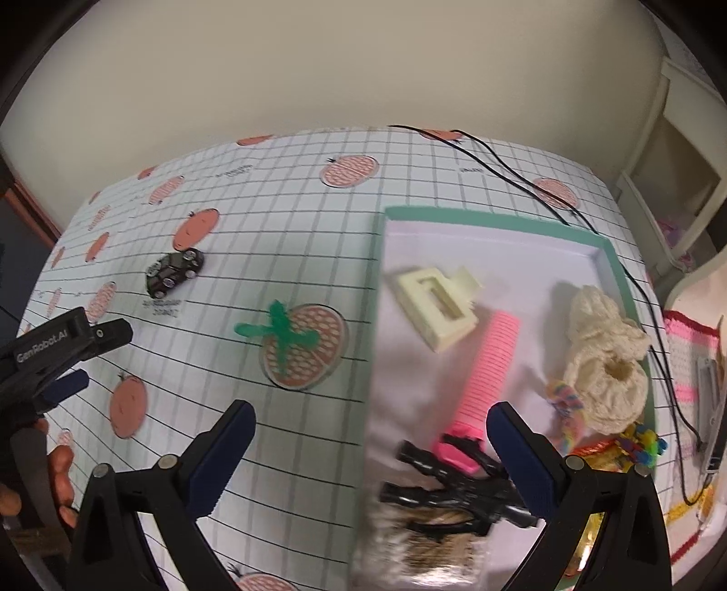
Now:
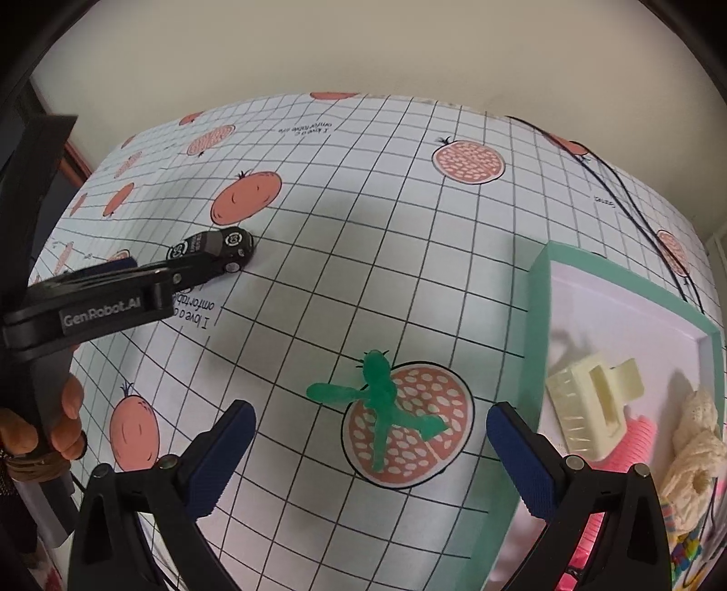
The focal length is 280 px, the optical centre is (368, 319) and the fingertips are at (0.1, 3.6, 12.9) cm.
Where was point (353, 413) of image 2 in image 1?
[266, 343]
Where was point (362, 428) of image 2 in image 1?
[273, 352]
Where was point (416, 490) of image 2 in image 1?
[312, 389]
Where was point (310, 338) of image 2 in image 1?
[239, 306]
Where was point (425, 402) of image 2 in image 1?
[311, 328]
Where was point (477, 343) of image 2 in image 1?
[346, 287]
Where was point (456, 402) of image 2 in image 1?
[333, 325]
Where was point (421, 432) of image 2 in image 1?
[310, 347]
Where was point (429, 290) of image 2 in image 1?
[313, 261]
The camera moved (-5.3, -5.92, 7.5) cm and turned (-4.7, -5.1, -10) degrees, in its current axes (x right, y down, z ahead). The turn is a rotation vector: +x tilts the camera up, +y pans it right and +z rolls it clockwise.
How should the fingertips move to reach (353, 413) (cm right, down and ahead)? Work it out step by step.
Match in image 1: (266, 343)
Lens distortion: small
Corrected for the turn = (266, 343) rotated by (4.7, 5.1, 10) degrees = (293, 304)
Disparity in y = 304 − 413 = -109 px
Pixels from centre = 304 − 319 = -15 px
Depth = (focal length × move down − pixels from centre × move ahead) / disparity = (280 × (-5.92) − (-15) × 7.5) / (-109) = (-1657.6 − (-112.5)) / (-109) = -1545.1 / (-109) = 14.2 cm
Right of the camera = (x − centre x) × depth / focal length = (353 − 368) × 14.2 / 280 = -0.8 cm
Down from the camera = (y − centre y) × depth / focal length = (413 − 319) × 14.2 / 280 = 4.8 cm
Offset = (right, down, depth) − fingertips = (-0.8, 4.8, 14.2) − (0.1, 3.6, 12.9) = (-0.9, 1.2, 1.3) cm
If I closed now, would that point be between the fingertips? maybe
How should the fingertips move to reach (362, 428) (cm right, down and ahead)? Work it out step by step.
Match in image 1: (273, 352)
Lens distortion: small
Corrected for the turn = (273, 352) rotated by (4.7, 5.1, 10) degrees = (298, 314)
Disparity in y = 314 − 428 = -114 px
Pixels from centre = 314 − 319 = -5 px
Depth = (focal length × move down − pixels from centre × move ahead) / disparity = (280 × (-5.92) − (-5) × 7.5) / (-114) = (-1657.6 − (-37.5)) / (-114) = -1620.1 / (-114) = 14.2 cm
Right of the camera ≈ -0.3 cm
Down from the camera ≈ 5.8 cm
Offset = (right, down, depth) − fingertips = (-0.3, 5.8, 14.2) − (0.1, 3.6, 12.9) = (-0.4, 2.2, 1.3) cm
If I closed now, would that point be between the fingertips? no
